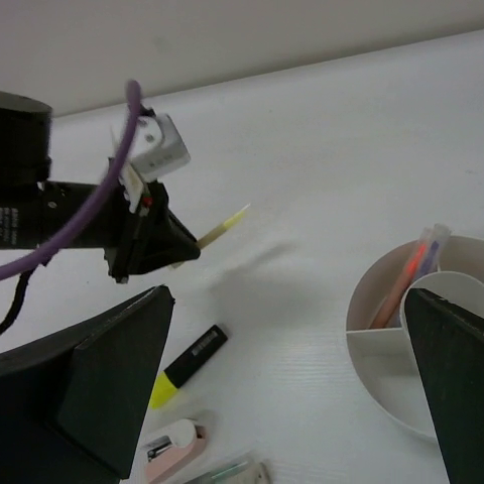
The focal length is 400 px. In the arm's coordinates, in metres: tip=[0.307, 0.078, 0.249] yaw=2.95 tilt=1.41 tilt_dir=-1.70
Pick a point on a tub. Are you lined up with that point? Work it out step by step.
Tub: at (382, 387)
Where the gripper would land if lowered straight down: (361, 384)
Error right in the image ≈ 0.007 m
Error up in the image ≈ 0.011 m
Image right, in the arm's axes = (cos(yaw), sin(yaw)) = (cos(2.95), sin(2.95)) = (-0.982, 0.190)
Image up, in the arm's axes = (-sin(yaw), cos(yaw)) = (-0.190, -0.982)
Move = error right * image right + error up * image up = 0.007 * (-0.982, 0.190) + 0.011 * (-0.190, -0.982) = (-0.009, -0.009) m
Target = tip + move = (0.307, 0.078) + (-0.009, -0.009) = (0.298, 0.069) m
Length of the move = sqrt((-0.009)^2 + (-0.009)^2) = 0.013 m
Lined up (within 0.02 m)? 0.013 < 0.02, so yes
